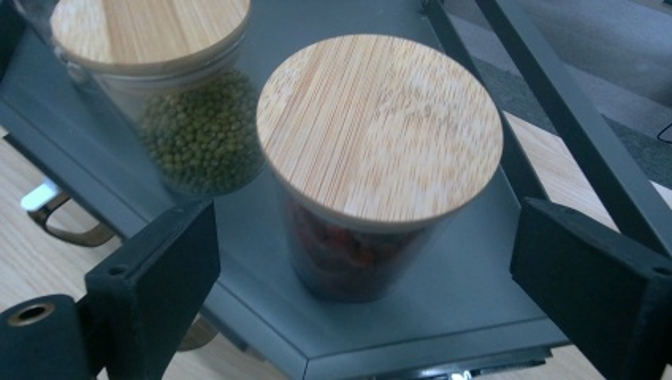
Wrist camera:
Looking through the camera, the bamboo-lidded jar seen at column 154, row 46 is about 4 in away.
